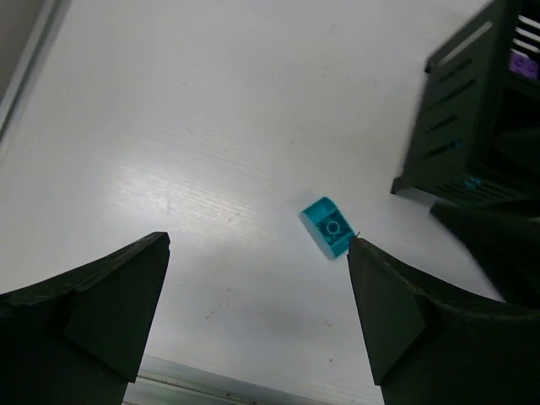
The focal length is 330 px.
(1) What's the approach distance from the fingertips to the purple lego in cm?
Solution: 25.2 cm
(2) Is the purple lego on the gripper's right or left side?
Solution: Right
